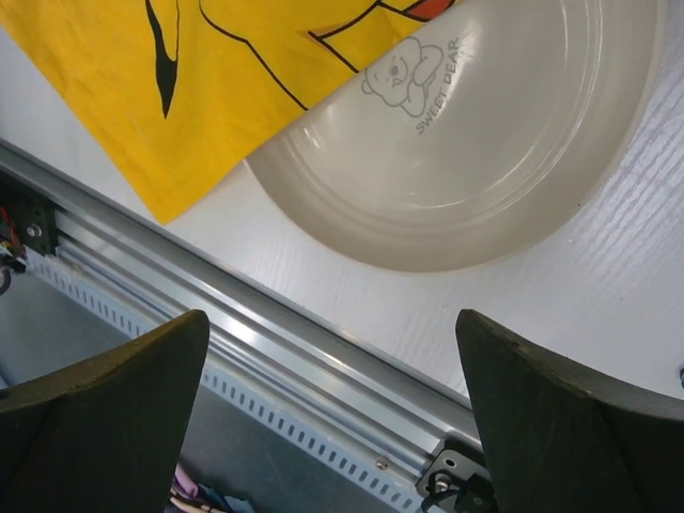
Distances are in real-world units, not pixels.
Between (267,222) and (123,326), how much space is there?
0.250m

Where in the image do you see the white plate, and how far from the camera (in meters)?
(470, 140), 0.208 meters

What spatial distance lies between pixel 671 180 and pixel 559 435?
15.5 cm

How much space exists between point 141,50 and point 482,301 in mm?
268

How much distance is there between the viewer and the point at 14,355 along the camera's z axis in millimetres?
625

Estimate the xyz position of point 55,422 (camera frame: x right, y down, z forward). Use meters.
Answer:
(-0.047, 0.027, 0.068)

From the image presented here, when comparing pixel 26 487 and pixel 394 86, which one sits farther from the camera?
pixel 394 86

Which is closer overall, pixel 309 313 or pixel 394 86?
pixel 394 86

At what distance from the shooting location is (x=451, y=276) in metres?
0.249

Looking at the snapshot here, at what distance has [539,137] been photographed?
19.4cm

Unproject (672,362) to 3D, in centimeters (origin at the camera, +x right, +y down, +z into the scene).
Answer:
(17.0, 5.3, 21.2)

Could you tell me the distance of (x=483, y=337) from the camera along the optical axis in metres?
0.123

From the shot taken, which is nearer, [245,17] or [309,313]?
[245,17]

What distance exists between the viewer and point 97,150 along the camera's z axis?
1.108ft

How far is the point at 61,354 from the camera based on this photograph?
0.546 meters

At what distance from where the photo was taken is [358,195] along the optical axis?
0.250 meters

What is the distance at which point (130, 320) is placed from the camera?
0.422 m

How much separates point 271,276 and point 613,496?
0.873 ft
